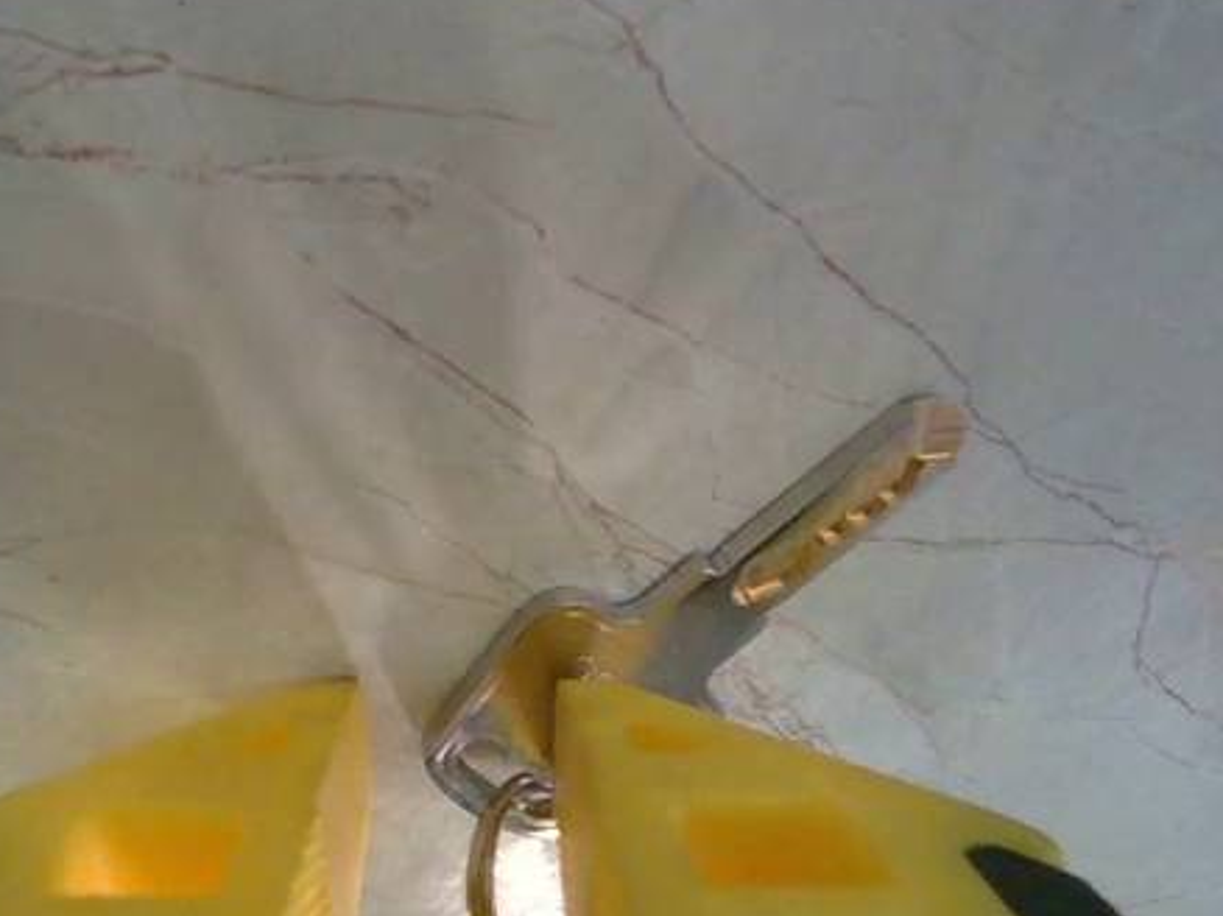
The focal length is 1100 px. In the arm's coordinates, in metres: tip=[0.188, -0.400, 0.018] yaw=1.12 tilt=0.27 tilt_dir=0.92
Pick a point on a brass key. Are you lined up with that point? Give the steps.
Brass key: pixel (805, 526)
Spot straight below the gripper: (459, 736)
Gap right in the picture ≈ 0.029 m
Gap up in the picture ≈ 0.018 m
Picture right, in the arm's axes = (cos(yaw), sin(yaw)) = (cos(1.12), sin(1.12)) = (0.436, 0.900)
Picture up, in the arm's axes = (-sin(yaw), cos(yaw)) = (-0.900, 0.436)
Move = gap right · picture right + gap up · picture up = 0.029 · (0.436, 0.900) + 0.018 · (-0.900, 0.436) = (-0.004, 0.034) m
Goal = tip + move = (0.188, -0.400) + (-0.004, 0.034) = (0.184, -0.366) m
Length of the move = √((-0.004)² + 0.034²) = 0.034 m
Lined up (within 0.02 m)? 0.034 ≥ 0.02, so no
